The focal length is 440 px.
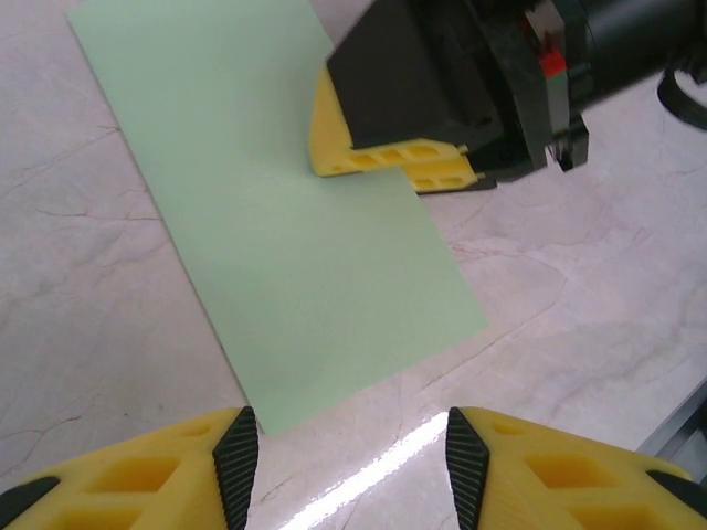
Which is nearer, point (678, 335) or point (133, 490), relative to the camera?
point (133, 490)

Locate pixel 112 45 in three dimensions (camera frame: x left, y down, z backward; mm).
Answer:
(103, -97, -188)

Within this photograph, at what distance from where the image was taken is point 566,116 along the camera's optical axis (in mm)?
138

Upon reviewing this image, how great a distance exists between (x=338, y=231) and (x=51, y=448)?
0.14m

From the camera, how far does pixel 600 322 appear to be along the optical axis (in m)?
0.25

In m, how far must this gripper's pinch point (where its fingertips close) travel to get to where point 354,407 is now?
0.10

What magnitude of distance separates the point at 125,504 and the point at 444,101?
124 mm

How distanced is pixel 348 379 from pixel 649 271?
21.6cm

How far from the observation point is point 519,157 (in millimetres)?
160

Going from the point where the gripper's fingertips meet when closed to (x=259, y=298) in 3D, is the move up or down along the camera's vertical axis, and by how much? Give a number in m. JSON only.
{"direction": "up", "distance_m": 0.021}

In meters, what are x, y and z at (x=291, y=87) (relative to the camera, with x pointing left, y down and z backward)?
(0.028, -0.089, -0.214)

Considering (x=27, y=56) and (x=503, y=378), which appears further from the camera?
(x=503, y=378)

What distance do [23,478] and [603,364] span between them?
27.3 cm

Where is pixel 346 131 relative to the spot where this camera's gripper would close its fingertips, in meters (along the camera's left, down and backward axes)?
(0.001, -0.081, -0.056)

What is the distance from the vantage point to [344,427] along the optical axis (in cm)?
18.5

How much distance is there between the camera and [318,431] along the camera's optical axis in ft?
0.59

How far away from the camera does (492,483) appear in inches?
2.66

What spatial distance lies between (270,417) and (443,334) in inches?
3.59

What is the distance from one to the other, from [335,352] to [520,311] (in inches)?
4.23

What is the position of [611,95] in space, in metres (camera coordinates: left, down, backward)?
(-0.087, -0.056, -0.142)

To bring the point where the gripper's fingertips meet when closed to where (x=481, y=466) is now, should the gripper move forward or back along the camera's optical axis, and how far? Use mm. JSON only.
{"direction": "back", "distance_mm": 20}

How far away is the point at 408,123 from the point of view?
13.5cm

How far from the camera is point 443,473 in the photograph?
0.641 ft

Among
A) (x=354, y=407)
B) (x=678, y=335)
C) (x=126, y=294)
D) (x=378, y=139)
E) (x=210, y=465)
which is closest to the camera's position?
(x=210, y=465)

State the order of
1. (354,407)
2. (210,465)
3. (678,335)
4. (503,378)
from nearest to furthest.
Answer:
1. (210,465)
2. (354,407)
3. (503,378)
4. (678,335)

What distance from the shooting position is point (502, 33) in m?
0.12

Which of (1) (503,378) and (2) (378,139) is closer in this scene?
(2) (378,139)
